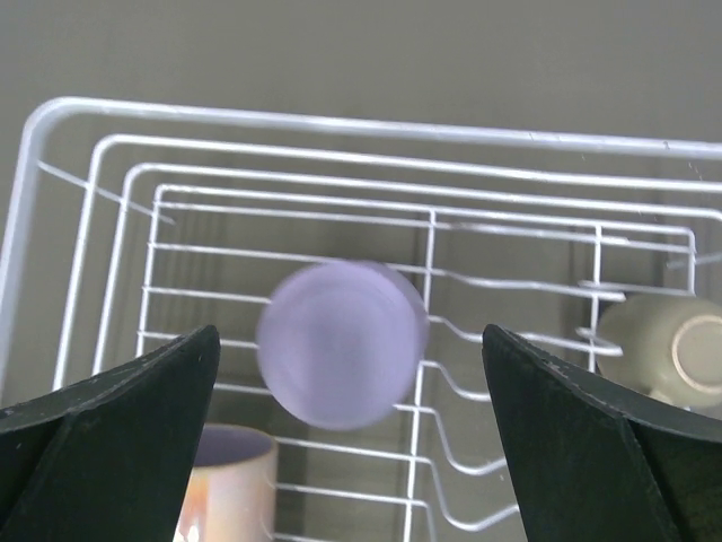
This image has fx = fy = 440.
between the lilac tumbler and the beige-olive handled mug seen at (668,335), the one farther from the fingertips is the beige-olive handled mug.
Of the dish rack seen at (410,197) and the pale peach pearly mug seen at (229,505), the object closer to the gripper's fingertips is the pale peach pearly mug.
